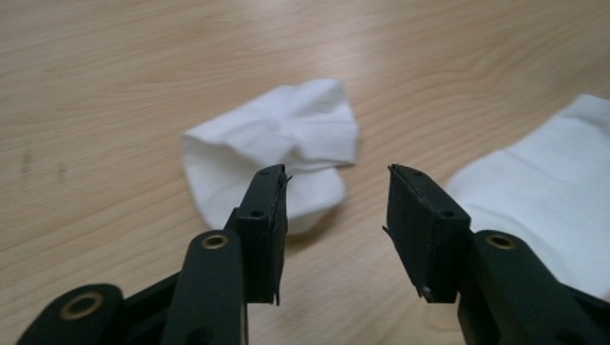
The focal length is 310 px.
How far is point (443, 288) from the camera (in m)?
0.08
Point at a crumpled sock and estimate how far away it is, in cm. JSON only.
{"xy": [278, 147], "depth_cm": 15.9}
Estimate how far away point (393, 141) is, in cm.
19.9
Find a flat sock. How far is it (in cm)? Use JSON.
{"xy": [547, 194], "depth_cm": 17.1}
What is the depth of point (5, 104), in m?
0.23
